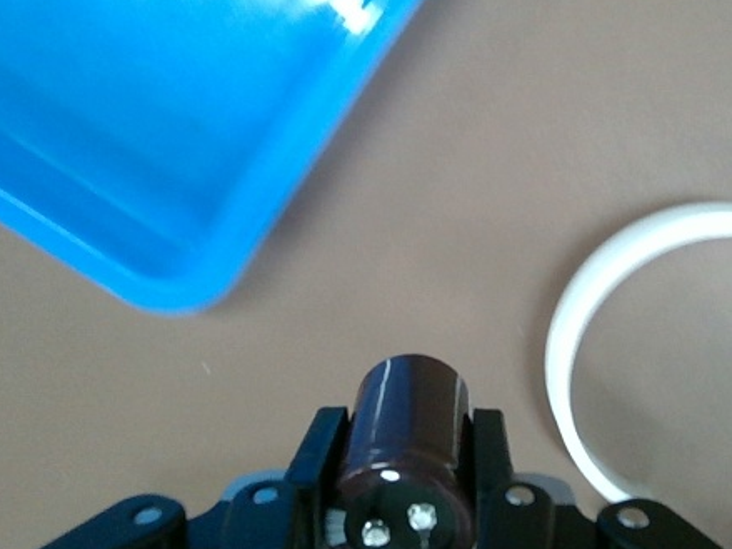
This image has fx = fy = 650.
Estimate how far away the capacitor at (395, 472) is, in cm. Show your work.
Physical size ~ 2.6 cm
Opposite edges: (339, 472), (467, 472)
Apparent size = 467 - 339 = 128 px
Depth = focal length * physical size / apparent size = 650 * 2.6 / 128 = 13.2 cm
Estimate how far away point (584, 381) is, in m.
0.331
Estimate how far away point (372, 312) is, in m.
0.323
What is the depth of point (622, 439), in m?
0.337
